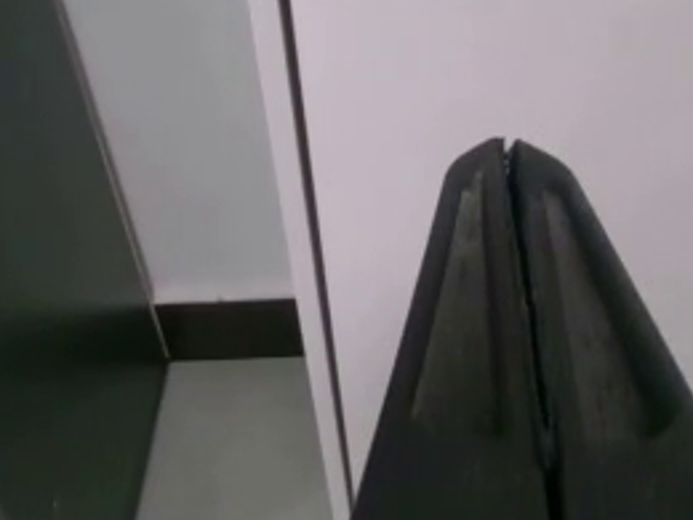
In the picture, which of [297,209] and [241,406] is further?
[241,406]

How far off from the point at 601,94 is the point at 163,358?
21.46 inches

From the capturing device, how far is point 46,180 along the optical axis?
52.0 centimetres

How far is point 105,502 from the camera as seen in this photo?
1.996 ft

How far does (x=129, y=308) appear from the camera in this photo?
2.190 ft

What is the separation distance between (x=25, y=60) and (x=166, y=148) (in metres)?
0.138

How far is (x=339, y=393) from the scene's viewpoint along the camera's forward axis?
15.24 inches

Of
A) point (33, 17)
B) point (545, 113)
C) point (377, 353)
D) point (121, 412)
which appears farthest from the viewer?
point (121, 412)

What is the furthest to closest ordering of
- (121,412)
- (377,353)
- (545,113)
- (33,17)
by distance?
1. (121,412)
2. (33,17)
3. (377,353)
4. (545,113)

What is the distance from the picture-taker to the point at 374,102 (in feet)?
0.913

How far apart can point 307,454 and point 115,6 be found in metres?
0.357

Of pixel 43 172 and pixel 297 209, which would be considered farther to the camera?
pixel 43 172

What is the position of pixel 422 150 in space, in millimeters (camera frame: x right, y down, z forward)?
(26, -37, 291)

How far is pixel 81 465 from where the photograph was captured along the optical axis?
22.40 inches

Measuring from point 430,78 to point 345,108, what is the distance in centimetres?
2.9

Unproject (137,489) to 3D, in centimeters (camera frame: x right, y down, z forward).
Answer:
(-15.2, 16.8, 67.0)

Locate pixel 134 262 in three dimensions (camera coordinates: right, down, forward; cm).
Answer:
(-15.7, 0.1, 67.6)

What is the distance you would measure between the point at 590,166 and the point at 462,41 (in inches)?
2.69

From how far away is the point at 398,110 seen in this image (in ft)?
0.918

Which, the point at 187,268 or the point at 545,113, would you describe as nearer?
the point at 545,113

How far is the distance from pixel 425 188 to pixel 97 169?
0.359 meters

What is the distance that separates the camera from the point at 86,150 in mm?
586

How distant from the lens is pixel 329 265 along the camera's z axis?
0.331m
